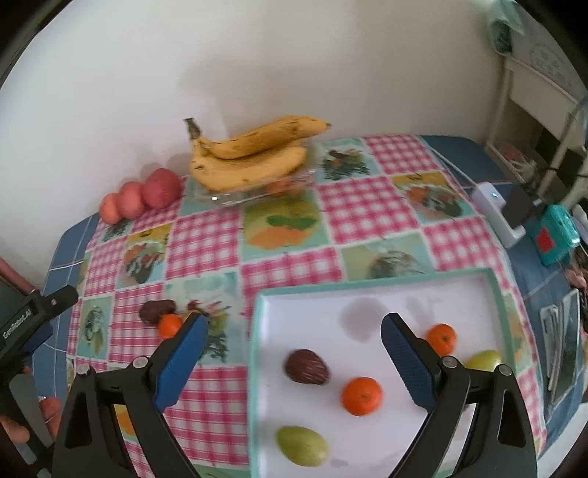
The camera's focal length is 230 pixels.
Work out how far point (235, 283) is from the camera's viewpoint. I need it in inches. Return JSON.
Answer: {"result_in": 11.0}
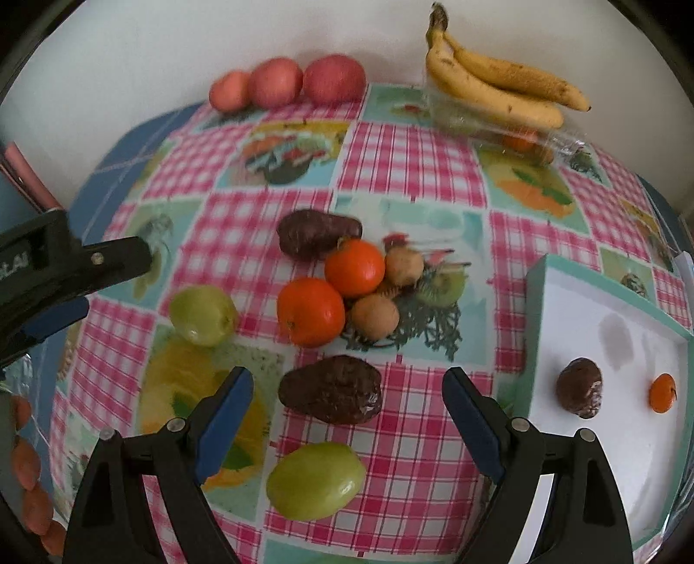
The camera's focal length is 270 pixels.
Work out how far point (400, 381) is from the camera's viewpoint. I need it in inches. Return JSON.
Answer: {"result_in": 5.8}
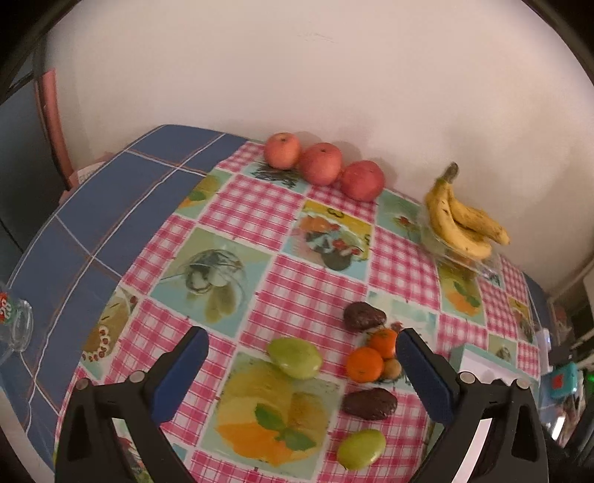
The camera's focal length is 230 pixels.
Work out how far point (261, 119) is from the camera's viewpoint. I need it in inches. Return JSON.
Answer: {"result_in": 16.4}
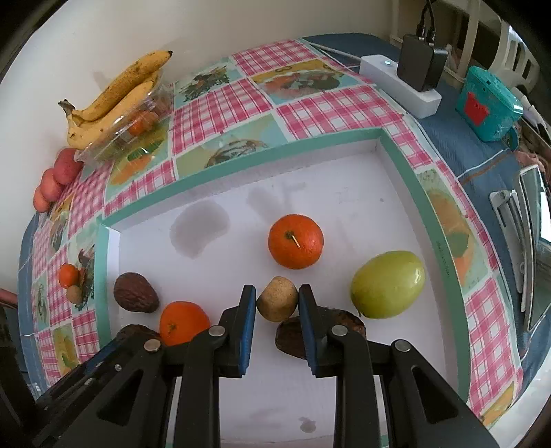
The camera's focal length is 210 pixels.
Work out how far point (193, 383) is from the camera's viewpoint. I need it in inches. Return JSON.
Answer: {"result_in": 2.0}
